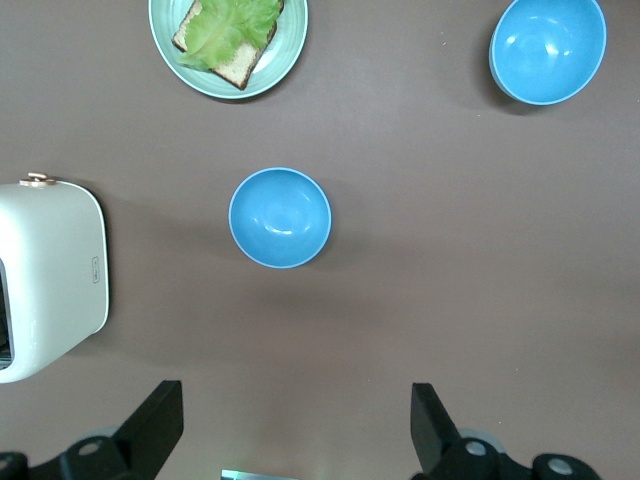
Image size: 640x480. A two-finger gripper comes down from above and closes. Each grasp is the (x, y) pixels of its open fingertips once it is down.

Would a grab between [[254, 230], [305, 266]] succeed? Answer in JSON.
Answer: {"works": false, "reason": "slips"}

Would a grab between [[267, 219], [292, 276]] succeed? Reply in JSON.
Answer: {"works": true}

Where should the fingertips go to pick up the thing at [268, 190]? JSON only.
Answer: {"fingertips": [[224, 228], [280, 216]]}

